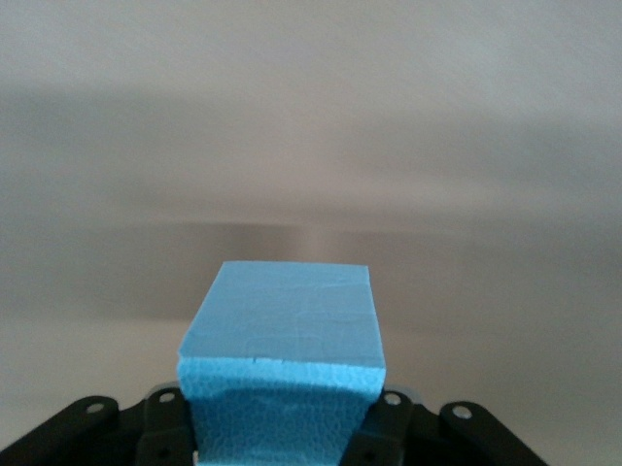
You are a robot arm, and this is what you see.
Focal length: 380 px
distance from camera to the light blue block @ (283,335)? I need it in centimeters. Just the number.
11.8
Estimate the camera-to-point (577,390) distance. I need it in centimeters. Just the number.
26.7
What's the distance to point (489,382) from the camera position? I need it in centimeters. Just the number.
26.5
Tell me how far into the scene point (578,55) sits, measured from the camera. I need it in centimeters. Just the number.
19.1
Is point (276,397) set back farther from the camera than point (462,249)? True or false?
False
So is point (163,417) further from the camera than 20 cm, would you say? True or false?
False
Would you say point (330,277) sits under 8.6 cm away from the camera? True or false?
False
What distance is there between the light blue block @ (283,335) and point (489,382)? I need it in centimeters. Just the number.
21.2
